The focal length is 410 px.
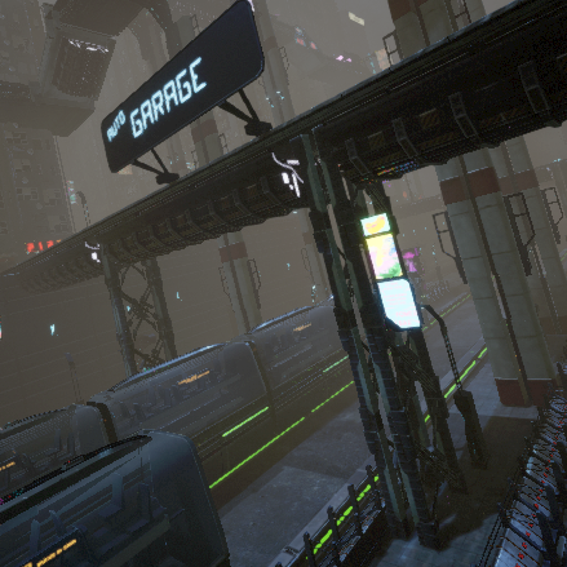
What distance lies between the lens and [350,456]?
2074 cm

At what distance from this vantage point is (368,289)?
40.0 ft

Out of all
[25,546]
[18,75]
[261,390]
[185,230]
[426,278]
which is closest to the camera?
[25,546]

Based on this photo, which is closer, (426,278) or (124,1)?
(124,1)

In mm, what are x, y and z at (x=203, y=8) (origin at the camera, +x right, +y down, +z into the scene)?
(-10055, -34610, 47238)

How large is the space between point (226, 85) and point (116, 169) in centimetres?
598

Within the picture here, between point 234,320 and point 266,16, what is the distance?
2970 cm

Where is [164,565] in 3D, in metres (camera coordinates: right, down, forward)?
(-3.21, 7.27, 11.52)

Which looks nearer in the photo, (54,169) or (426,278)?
(54,169)

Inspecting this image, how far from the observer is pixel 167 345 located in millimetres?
23143

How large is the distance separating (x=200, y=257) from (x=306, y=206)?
29.4 meters

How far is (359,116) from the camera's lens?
1047 cm

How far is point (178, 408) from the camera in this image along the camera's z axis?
58.3 feet

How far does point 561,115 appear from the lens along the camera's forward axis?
9.35 metres

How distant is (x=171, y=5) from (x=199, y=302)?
35.9 metres

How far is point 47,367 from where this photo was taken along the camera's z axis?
96.9ft

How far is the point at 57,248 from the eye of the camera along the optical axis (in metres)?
23.0

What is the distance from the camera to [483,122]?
9.40 meters

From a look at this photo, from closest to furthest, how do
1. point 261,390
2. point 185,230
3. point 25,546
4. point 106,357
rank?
1. point 25,546
2. point 185,230
3. point 261,390
4. point 106,357

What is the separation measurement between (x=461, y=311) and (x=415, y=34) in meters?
32.4

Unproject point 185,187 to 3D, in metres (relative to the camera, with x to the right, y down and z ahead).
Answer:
(-3.94, -3.83, 15.73)

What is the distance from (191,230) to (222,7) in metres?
46.6
